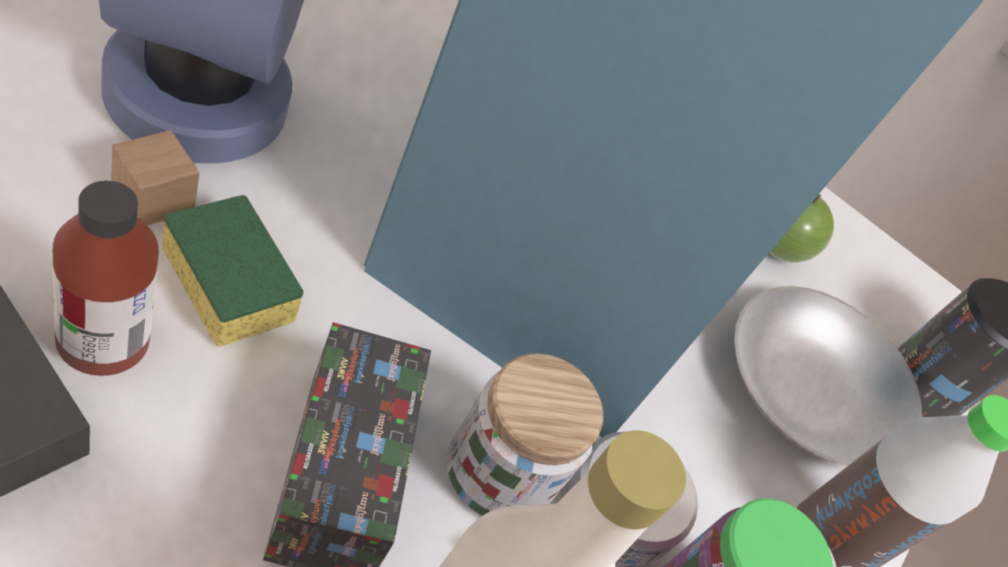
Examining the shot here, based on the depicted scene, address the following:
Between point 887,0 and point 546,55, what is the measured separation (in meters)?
0.180

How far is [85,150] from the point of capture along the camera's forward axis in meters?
0.727

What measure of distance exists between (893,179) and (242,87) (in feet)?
6.415

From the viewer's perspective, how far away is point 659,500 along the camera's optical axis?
1.128 ft

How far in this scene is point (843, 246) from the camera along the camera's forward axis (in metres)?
0.941

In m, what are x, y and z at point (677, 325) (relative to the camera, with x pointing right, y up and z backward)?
(0.107, -0.026, -0.623)

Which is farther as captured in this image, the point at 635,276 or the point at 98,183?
the point at 635,276

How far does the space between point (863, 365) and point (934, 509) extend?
240 mm

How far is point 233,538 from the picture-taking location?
1.956ft

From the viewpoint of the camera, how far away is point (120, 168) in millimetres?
688

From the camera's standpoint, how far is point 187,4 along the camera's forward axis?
66.0cm

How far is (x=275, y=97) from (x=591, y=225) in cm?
29.8

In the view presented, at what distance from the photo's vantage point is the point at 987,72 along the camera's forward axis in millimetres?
2817

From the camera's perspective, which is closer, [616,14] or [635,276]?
[616,14]

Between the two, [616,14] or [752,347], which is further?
[752,347]

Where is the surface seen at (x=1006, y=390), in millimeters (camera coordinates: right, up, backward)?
(1018, -218, -2051)

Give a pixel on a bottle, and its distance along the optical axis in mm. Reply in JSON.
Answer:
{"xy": [909, 484], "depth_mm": 613}

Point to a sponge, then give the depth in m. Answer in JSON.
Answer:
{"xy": [231, 269], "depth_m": 0.664}

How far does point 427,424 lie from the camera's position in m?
0.685
